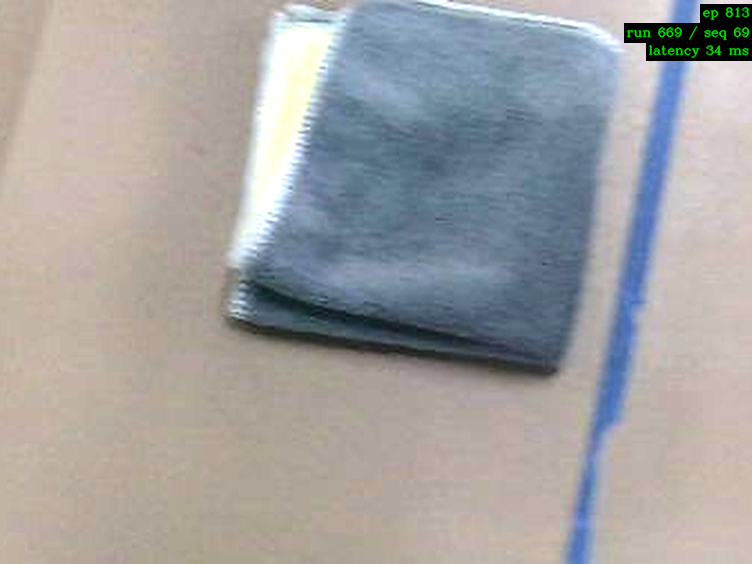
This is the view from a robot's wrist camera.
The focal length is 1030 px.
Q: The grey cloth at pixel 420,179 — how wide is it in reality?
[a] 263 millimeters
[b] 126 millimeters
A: b
